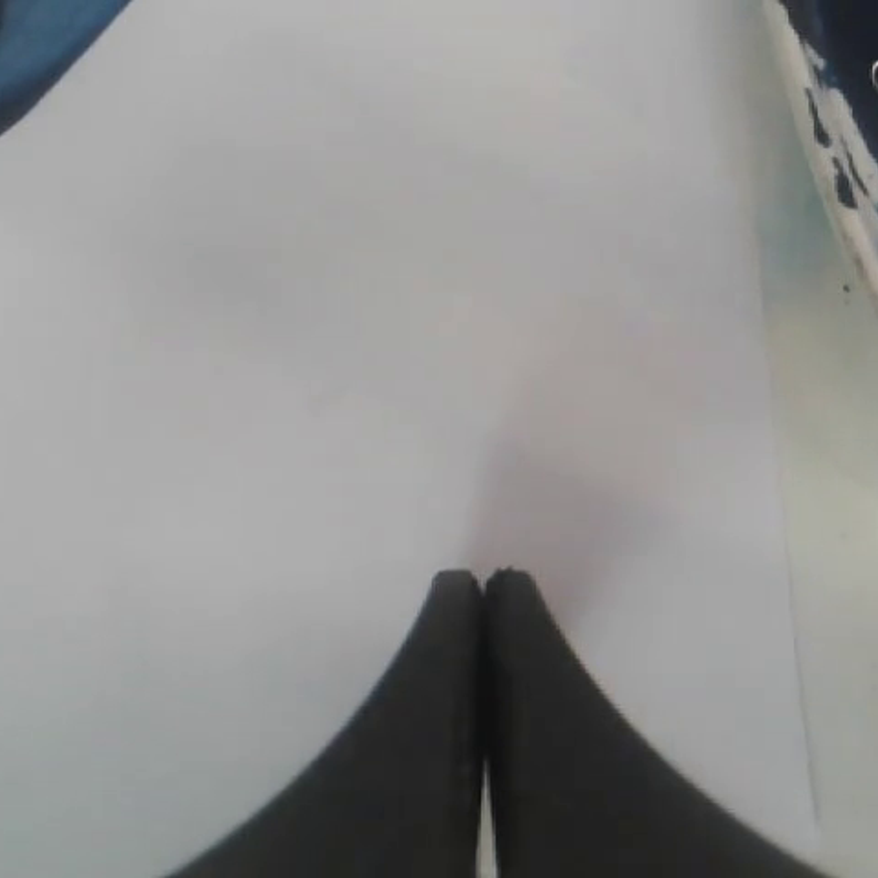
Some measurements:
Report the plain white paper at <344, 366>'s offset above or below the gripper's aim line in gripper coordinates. It's 2.8 centimetres up in the gripper's frame.
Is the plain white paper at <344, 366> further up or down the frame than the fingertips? In the frame, the plain white paper at <344, 366> appears further up.
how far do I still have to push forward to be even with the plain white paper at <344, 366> The plain white paper at <344, 366>: 2.9 centimetres.
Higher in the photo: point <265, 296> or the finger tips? In the photo, point <265, 296> appears higher than the finger tips.
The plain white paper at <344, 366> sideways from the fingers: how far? 2.1 centimetres left, more or less.
